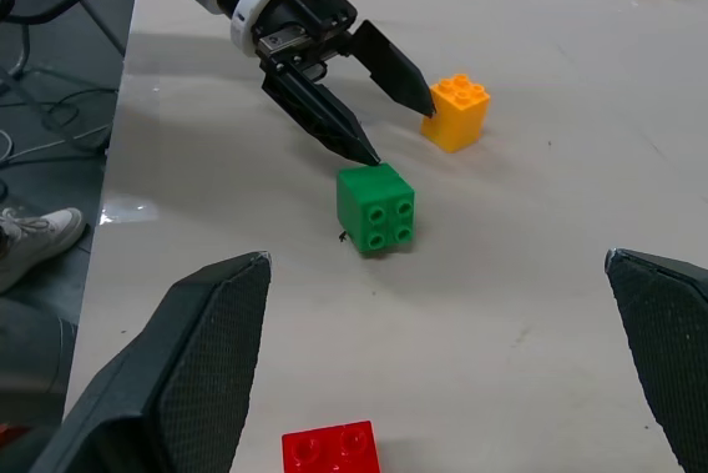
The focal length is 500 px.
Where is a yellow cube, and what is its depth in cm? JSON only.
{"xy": [461, 100], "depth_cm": 30.6}
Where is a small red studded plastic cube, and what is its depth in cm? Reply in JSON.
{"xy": [330, 463], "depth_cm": 14.6}
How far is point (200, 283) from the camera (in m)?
0.076
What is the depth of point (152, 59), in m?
0.355
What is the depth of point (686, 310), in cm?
7.6
